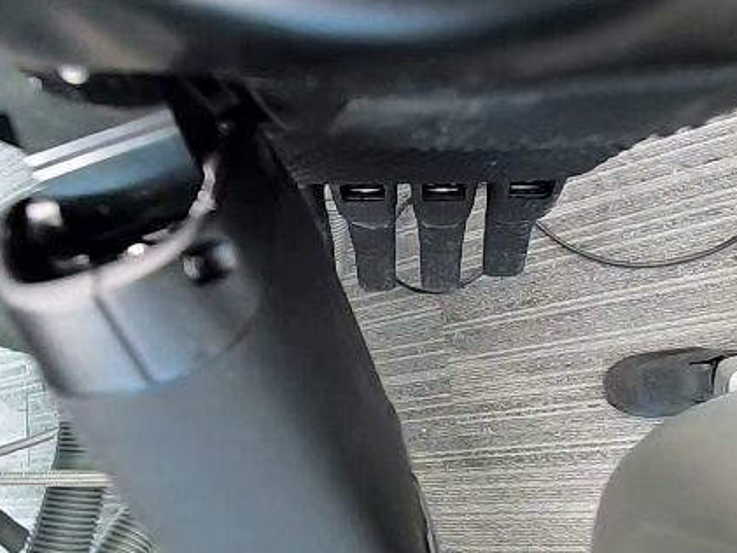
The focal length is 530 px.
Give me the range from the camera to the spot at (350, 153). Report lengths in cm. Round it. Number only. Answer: 9
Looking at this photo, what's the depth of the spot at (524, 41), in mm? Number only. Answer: 49
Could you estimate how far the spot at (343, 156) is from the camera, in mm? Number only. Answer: 88
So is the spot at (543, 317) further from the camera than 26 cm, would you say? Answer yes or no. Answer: yes
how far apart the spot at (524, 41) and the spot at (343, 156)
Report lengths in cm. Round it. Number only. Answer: 4
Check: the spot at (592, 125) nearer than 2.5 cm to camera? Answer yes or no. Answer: no
